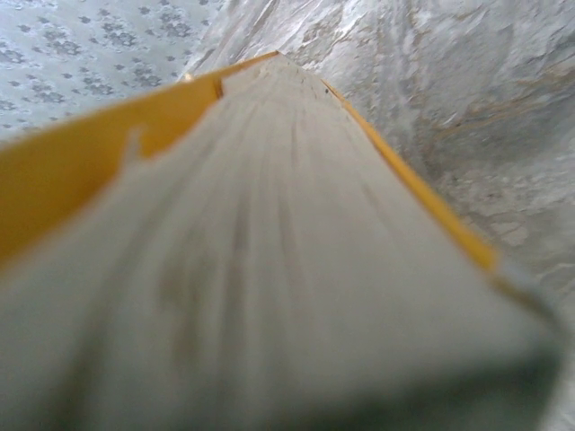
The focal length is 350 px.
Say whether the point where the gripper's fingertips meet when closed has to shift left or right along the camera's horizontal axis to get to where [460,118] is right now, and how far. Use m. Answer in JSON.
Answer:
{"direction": "right", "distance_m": 0.099}

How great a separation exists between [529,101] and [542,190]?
0.048m

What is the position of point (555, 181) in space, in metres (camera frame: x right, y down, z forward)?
(0.126, -0.016, 0.164)

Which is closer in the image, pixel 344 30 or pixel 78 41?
pixel 344 30

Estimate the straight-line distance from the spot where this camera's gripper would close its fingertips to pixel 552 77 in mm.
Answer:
183

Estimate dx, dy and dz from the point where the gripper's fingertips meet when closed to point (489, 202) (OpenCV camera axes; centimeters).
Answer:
(10.6, -4.3, 9.2)

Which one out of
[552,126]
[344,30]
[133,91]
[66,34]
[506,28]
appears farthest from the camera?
[133,91]

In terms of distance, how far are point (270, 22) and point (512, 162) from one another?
310 mm

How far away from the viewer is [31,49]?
537 millimetres

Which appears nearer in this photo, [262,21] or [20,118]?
[262,21]

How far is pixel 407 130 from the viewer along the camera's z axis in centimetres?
23.1

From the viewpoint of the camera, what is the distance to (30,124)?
662 mm

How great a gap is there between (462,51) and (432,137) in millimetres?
54

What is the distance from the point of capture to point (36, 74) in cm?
57.5

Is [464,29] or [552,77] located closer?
[552,77]

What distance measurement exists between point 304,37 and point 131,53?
0.371 m

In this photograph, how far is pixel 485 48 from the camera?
19.9 centimetres

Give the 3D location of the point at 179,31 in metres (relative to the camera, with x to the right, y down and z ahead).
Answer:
(-0.173, -0.291, 0.550)

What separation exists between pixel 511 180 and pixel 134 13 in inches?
21.93

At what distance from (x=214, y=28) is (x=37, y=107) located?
0.378 meters

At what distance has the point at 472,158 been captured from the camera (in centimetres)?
19.5

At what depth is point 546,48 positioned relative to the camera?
17.5cm

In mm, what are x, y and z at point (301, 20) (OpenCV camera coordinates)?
(12, -193, 342)

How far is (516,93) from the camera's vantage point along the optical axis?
0.601ft

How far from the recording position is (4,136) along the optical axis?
68.0 centimetres

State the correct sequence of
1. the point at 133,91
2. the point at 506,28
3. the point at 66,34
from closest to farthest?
the point at 506,28, the point at 66,34, the point at 133,91
